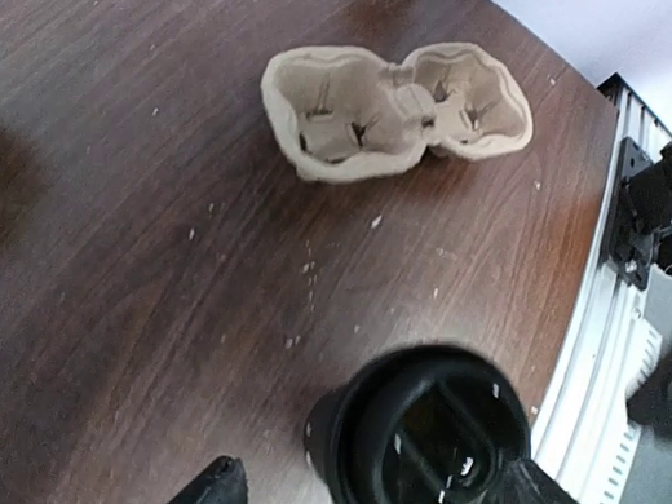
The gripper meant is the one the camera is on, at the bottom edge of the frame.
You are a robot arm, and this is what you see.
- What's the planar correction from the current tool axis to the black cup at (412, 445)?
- Right 1.3 centimetres, down 2.9 centimetres
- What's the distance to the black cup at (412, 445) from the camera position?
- 13.9 centimetres
